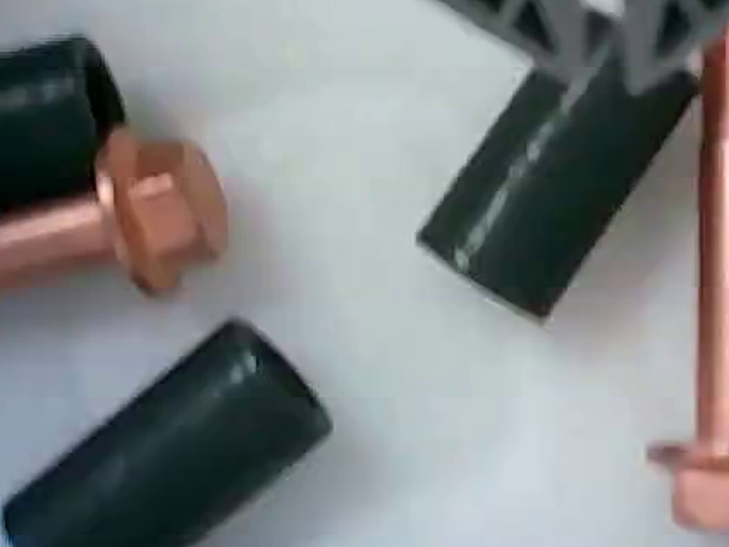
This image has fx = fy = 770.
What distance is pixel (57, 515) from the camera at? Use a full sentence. Along the camera's viewing axis, pixel (57, 515) is 7.6 inches out.
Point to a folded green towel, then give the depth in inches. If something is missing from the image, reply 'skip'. skip
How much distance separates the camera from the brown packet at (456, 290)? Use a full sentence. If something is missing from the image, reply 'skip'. skip
